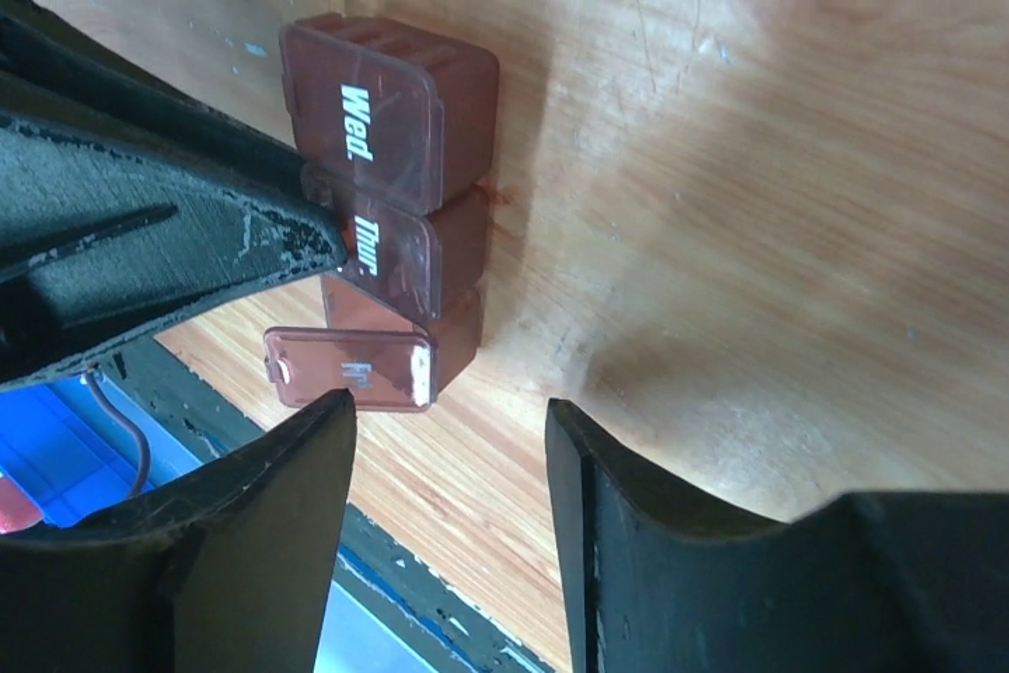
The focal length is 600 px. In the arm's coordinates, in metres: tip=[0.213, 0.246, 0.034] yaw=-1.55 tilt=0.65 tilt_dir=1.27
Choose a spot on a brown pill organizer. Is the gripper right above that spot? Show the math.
Brown pill organizer: pixel (388, 84)
Going straight down, the gripper lands at: (479, 375)
Offset right in the picture ~ -0.008 m
Offset up in the picture ~ 0.076 m
Picture right, in the arm's axes = (cos(yaw), sin(yaw)) = (cos(-1.55), sin(-1.55)) = (0.021, -1.000)
Picture up, in the arm's axes = (-sin(yaw), cos(yaw)) = (1.000, 0.021)
Move = offset right * picture right + offset up * picture up = -0.008 * (0.021, -1.000) + 0.076 * (1.000, 0.021) = (0.076, 0.010) m
Target = tip + move = (0.213, 0.246) + (0.076, 0.010) = (0.289, 0.256) m
Length of the move = sqrt(0.076**2 + 0.010**2) = 0.077 m
Lined up (within 0.02 m)? 0.077 >= 0.02, so no
